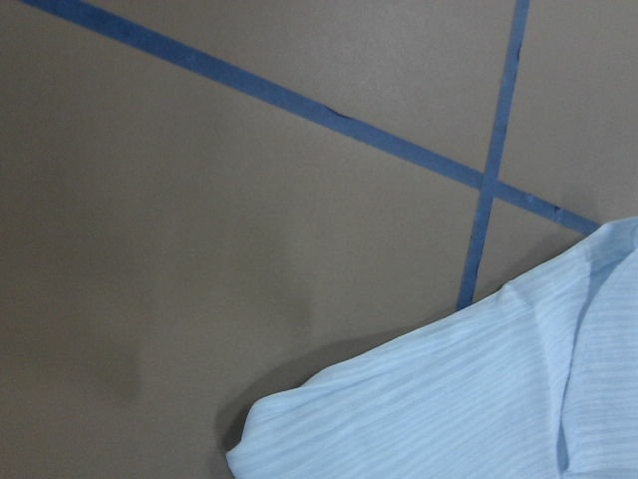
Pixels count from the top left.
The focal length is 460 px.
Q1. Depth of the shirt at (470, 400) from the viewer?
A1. approx. 230 mm

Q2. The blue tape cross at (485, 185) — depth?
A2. approx. 245 mm

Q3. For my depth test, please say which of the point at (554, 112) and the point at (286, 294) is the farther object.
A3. the point at (554, 112)

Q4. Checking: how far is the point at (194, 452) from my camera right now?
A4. approx. 183 mm

